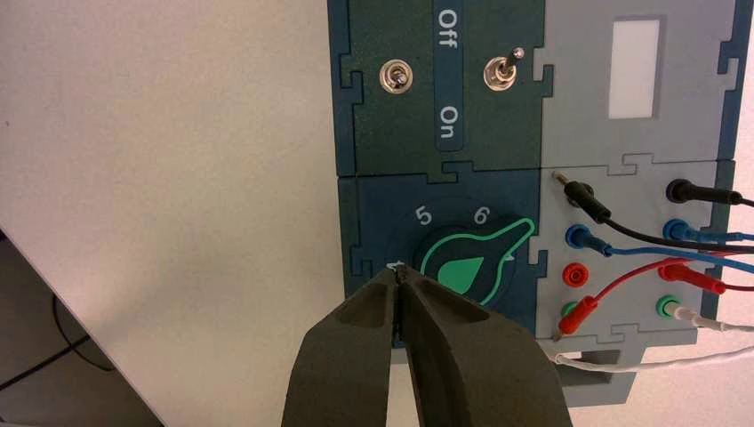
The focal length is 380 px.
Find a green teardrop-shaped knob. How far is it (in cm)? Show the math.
Pixel: (471, 268)
Endpoints: (446, 263), (475, 277)
Apparent span = √((475 − 446)² + (277 − 263)²) = 32 px
Real span ≈ 1.7 cm
Distance = focal length × real span / apparent span = 380 × 1.7 / 32 = 20.2 cm
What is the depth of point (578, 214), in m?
0.21
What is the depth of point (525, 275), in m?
0.21
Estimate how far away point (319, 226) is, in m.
0.29
